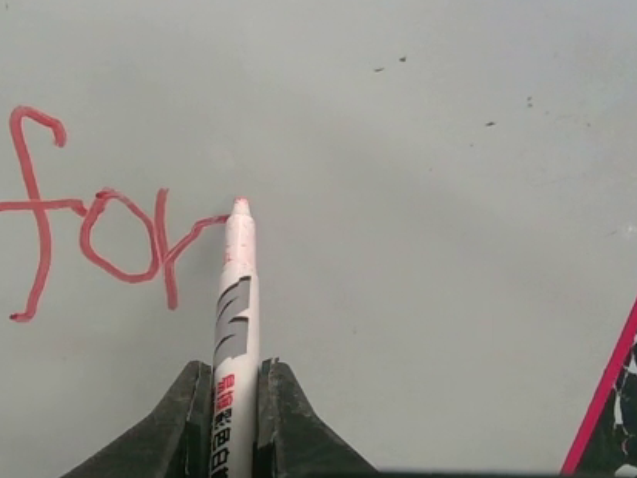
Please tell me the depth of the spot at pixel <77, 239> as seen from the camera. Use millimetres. I'd say 191 mm.
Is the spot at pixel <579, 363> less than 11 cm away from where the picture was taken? nope
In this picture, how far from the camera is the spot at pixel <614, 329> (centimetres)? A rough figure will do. About 24 cm.
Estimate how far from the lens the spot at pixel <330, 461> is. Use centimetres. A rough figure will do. Roughly 9 cm from the viewpoint.
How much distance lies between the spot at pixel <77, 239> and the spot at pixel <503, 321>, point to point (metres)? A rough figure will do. I get 0.14 m.
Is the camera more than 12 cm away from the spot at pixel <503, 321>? yep
